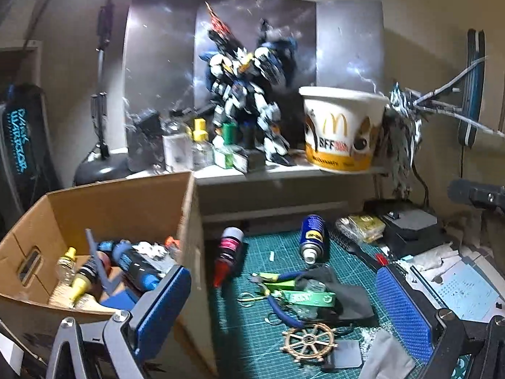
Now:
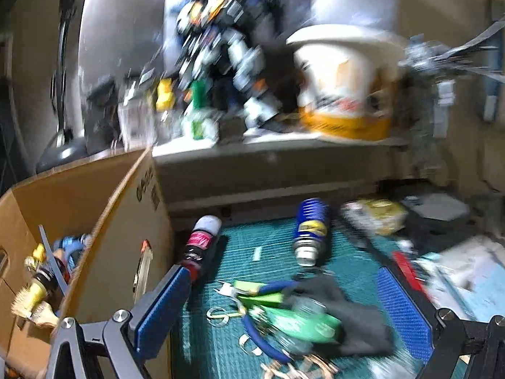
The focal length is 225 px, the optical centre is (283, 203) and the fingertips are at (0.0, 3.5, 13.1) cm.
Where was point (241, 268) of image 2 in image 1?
[261, 266]
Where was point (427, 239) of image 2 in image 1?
[404, 245]
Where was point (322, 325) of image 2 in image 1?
[324, 295]
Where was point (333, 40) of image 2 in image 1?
[332, 98]
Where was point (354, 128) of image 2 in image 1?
[344, 163]
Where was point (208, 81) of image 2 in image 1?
[235, 122]
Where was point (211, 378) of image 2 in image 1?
[244, 343]
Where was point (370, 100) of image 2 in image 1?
[357, 142]
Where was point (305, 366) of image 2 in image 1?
[315, 331]
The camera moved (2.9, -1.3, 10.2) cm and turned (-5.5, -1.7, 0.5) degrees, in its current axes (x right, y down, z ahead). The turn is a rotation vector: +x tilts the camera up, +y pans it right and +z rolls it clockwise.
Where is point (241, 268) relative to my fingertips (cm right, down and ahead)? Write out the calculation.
Match in image 1: (261, 266)
Lens distortion: small
Without the rotation = (261, 266) rotated by (5.5, 1.7, -0.5) degrees = (269, 243)
Shift in x = 269 - 241 = 28 px
Pixels from centre = 269 - 283 = -14 px
Depth = (focal length * move right - pixels from centre * move ahead) / shift = (225 * 2.9 - (-14) * 10.2) / 28 = (652.5 - (-142.8)) / 28 = 795.3 / 28 = 28.4 cm
Right of the camera ~ -5.5 cm
Down from the camera ~ 8.5 cm
Offset = (right, down, depth) - fingertips = (-5.5, 8.5, 28.4) - (0.0, 3.5, 13.1) = (-5.5, 5.0, 15.3) cm
If I closed now, would that point be between the fingertips? no
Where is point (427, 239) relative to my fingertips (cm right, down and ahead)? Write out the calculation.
Match in image 1: (404, 245)
Lens distortion: large, but it has little effect on this depth
Without the rotation = (404, 245) rotated by (5.5, 1.7, -0.5) degrees = (411, 222)
Shift in y = 222 - 239 = -17 px
Pixels from centre = 222 - 203 = 19 px
Depth = (focal length * move down - pixels from centre * move ahead) / shift = (225 * (-1.3) - 19 * 10.2) / (-17) = (-292.5 - 193.8) / (-17) = -486.3 / (-17) = 28.6 cm
Right of the camera ~ 21.7 cm
Down from the camera ~ 5.3 cm
Offset = (right, down, depth) - fingertips = (21.7, 5.3, 28.6) - (0.0, 3.5, 13.1) = (21.7, 1.8, 15.5) cm
If I closed now, would that point be between the fingertips? no
